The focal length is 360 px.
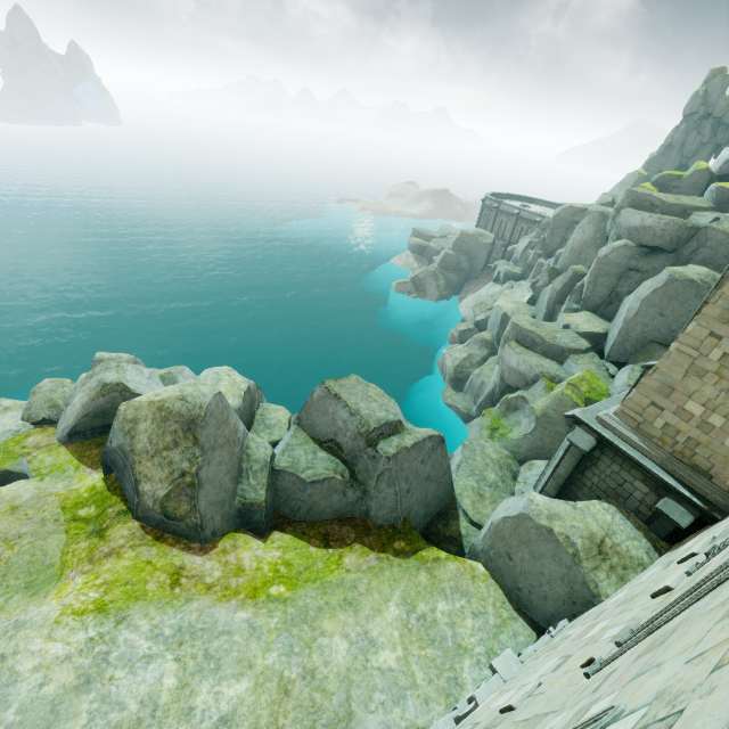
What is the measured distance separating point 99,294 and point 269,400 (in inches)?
1342

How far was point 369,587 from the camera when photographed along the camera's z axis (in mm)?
13000

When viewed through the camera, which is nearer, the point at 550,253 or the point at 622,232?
the point at 622,232

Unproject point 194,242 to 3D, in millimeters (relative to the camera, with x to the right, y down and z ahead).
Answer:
(-32061, -23054, 68625)

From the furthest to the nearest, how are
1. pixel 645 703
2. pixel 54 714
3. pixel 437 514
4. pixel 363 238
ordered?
pixel 363 238 → pixel 437 514 → pixel 54 714 → pixel 645 703

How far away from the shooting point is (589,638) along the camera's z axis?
8547mm

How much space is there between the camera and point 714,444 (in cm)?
1179

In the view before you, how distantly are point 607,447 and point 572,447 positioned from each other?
1364 millimetres

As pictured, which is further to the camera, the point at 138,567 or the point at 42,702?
the point at 138,567

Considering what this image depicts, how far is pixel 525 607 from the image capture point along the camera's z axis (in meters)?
13.5

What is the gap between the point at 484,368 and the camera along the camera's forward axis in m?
29.1

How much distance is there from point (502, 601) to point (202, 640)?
10499mm

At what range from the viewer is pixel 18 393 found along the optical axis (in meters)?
30.9

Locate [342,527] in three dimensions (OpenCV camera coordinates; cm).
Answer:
(-92, 675, 1506)

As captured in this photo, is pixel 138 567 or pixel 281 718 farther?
pixel 138 567

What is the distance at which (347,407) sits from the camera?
52.8ft

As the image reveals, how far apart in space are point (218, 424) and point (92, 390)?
669cm

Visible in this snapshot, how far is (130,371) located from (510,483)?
66.5ft

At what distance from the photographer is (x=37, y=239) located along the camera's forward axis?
2611 inches

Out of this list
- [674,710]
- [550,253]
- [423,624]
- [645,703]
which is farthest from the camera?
[550,253]

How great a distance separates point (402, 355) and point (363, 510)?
111 feet

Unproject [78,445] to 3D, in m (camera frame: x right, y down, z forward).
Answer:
(-12.32, 3.50, 15.67)

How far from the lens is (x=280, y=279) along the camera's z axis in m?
65.0
